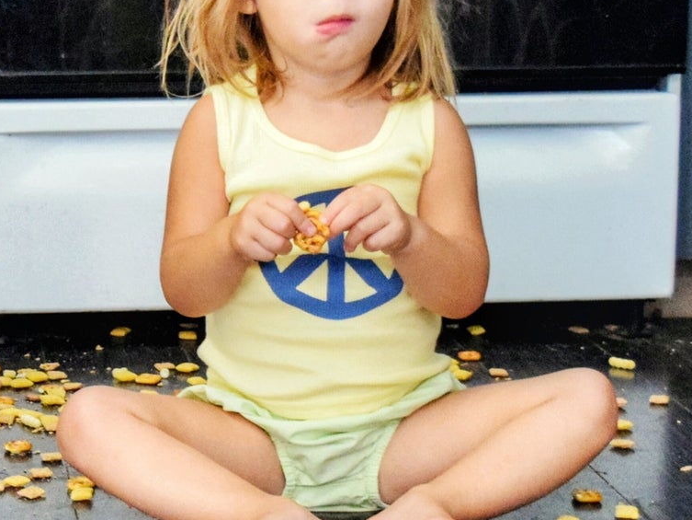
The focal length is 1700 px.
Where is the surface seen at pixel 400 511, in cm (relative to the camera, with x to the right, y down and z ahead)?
(4, 20, 135)

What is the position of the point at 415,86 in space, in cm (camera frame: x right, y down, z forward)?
(6, -15, 151)

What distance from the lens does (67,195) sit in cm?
201

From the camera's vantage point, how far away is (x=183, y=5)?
1.56 metres

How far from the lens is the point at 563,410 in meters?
1.41

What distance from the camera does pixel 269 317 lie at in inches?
58.5

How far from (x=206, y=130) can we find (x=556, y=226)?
2.44 ft

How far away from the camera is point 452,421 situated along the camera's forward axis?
1474 millimetres

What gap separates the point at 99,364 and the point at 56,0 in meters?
0.43

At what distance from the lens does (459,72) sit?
2.06m

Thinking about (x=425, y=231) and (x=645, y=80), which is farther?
(x=645, y=80)

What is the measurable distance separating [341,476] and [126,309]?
2.10ft

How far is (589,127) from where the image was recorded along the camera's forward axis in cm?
213

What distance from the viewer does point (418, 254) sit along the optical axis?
140 cm

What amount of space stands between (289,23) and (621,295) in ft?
2.89

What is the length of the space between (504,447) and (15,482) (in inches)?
17.8

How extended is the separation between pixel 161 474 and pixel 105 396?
9 centimetres

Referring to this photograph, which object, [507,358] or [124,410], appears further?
[507,358]

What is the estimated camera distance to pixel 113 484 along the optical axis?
1386 millimetres

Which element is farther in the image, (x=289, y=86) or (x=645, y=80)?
(x=645, y=80)

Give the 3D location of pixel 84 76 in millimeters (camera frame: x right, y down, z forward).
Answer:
(-307, -215, 1977)
